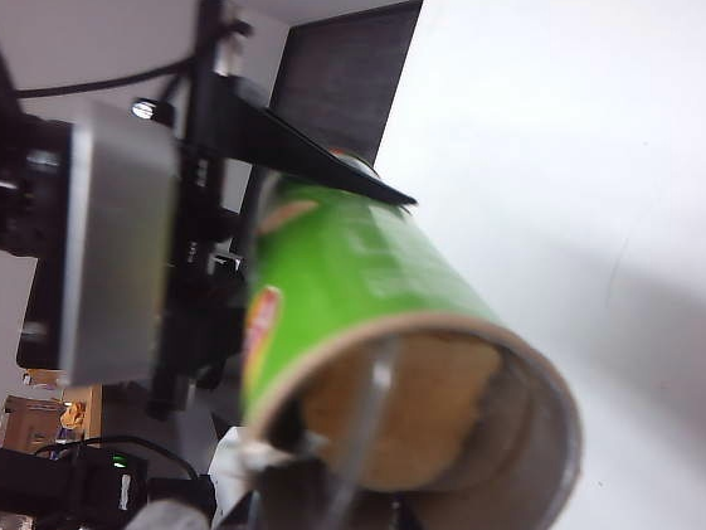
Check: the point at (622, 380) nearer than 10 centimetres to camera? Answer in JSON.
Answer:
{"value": false}
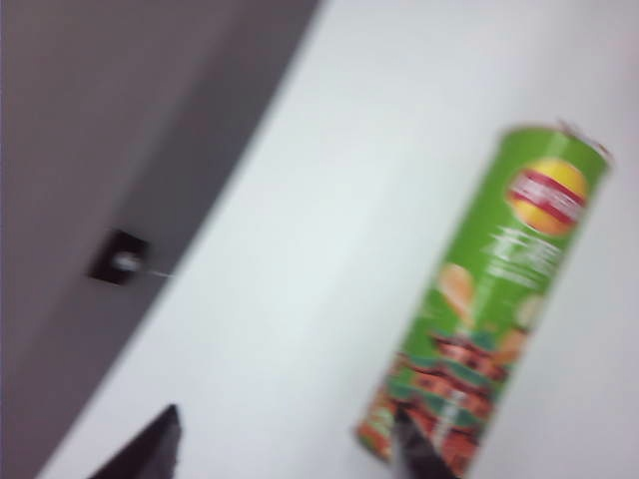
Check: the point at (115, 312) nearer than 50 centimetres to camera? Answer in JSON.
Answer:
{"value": false}
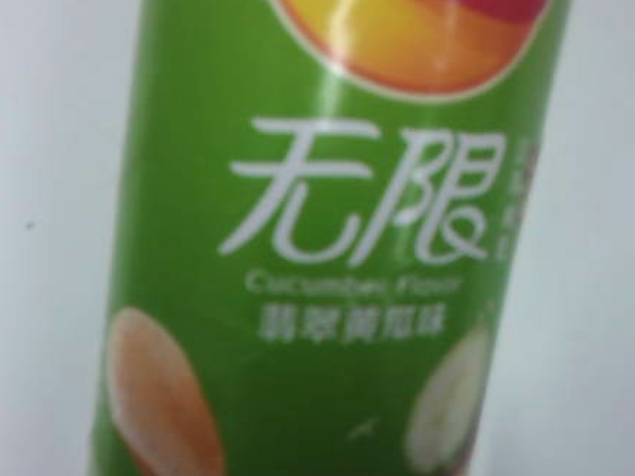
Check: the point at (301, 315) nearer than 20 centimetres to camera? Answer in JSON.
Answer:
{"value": true}
